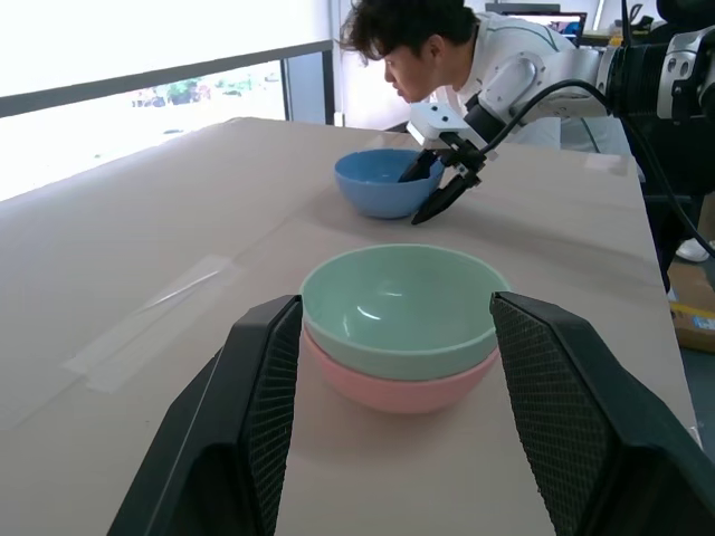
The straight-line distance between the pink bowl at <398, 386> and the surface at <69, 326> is 279 millimetres.
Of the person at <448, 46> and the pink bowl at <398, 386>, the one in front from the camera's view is the pink bowl.
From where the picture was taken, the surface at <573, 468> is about 66 millimetres away.
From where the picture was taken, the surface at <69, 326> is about 352 millimetres away.
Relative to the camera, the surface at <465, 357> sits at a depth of 230 millimetres.
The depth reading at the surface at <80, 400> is 290 millimetres.
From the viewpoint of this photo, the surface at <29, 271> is 419 millimetres away.
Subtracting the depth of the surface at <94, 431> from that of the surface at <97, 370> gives 42 millimetres.
